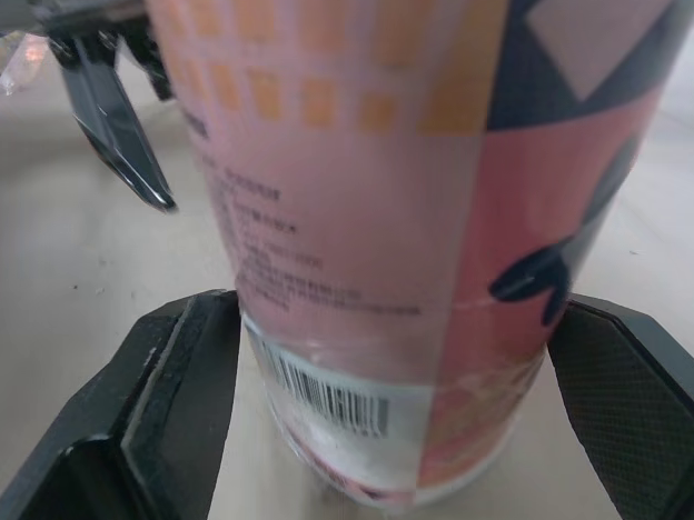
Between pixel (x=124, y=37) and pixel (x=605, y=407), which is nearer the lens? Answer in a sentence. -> In this photo, of pixel (x=605, y=407) and pixel (x=124, y=37), the one closer to the camera is pixel (x=605, y=407).
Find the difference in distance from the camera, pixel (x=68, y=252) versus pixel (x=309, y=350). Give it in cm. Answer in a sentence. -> The distance from the camera to pixel (x=68, y=252) minus the distance to pixel (x=309, y=350) comes out to 10.4 centimetres.
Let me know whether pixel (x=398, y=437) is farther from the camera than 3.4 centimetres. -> yes
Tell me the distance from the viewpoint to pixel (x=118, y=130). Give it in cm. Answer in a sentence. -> Pixel (x=118, y=130) lies at roughly 13.3 centimetres from the camera.
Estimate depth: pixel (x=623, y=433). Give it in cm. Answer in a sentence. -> Looking through the camera, pixel (x=623, y=433) is about 6.8 centimetres away.
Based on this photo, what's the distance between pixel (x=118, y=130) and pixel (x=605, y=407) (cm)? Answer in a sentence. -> The estimated distance from pixel (x=605, y=407) to pixel (x=118, y=130) is 14.4 centimetres.
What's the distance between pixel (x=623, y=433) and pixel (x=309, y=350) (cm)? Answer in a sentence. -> Taking depth into account, pixel (x=623, y=433) and pixel (x=309, y=350) are 5.1 centimetres apart.
